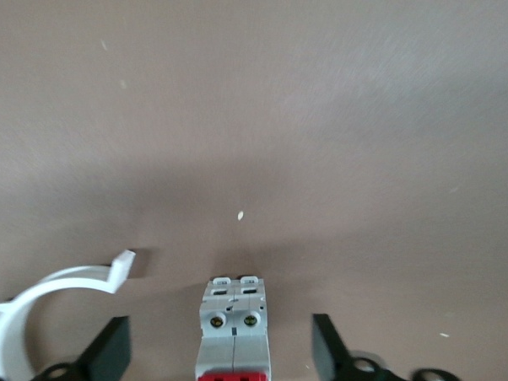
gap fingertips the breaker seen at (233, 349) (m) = 0.014
